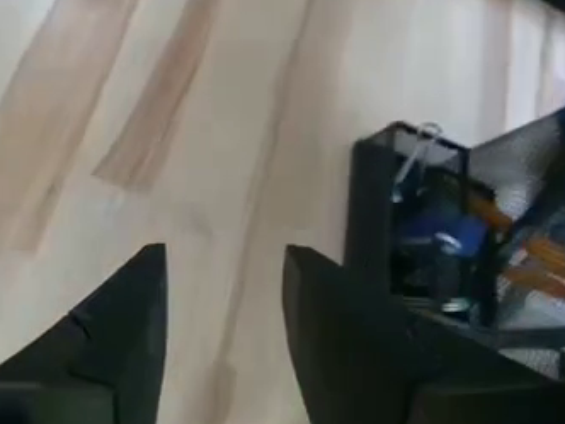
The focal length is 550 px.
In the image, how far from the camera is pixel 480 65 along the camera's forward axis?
1.372 ft

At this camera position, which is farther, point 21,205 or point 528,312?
point 528,312

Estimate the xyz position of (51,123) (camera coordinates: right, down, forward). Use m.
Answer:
(-0.114, -0.044, 0.257)

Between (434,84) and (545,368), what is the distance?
18.5cm

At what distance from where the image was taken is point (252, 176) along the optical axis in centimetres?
30.6

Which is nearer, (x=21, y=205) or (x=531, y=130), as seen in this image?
(x=21, y=205)

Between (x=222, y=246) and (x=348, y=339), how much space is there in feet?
0.691

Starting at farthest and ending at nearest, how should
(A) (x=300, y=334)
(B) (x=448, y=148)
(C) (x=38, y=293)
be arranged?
1. (B) (x=448, y=148)
2. (C) (x=38, y=293)
3. (A) (x=300, y=334)

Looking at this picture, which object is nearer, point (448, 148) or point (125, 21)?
point (125, 21)

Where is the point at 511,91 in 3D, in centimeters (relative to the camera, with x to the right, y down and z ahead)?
(16.2, -8.8, 42.7)

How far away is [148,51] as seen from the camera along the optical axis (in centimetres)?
29.2

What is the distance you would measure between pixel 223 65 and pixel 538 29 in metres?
0.278

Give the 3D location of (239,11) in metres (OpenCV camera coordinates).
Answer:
(-0.026, -0.121, 0.328)

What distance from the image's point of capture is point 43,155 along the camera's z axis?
0.252 meters

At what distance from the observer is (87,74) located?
0.272 metres

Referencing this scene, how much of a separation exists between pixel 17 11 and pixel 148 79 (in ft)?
0.251

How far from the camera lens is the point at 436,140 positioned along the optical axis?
326mm

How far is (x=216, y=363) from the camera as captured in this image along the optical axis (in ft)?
0.893

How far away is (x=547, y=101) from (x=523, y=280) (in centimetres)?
19.4

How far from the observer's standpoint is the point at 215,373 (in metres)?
0.271

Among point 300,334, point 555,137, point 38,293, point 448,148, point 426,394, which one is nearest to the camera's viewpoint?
point 426,394

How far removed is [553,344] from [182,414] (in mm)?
188

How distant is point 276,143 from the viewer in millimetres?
319
